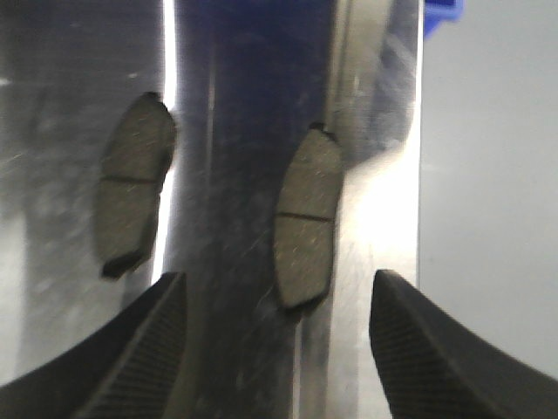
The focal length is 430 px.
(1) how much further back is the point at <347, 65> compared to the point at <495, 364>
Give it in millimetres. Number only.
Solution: 217
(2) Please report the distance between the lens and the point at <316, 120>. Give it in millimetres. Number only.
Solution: 278
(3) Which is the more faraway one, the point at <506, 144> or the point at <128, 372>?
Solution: point at <506, 144>
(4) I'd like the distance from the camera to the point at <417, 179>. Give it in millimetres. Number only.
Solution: 270
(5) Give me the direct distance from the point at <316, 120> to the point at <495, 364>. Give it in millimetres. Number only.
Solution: 221
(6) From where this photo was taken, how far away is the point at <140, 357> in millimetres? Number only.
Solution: 81
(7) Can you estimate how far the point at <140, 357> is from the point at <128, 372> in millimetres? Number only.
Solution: 6
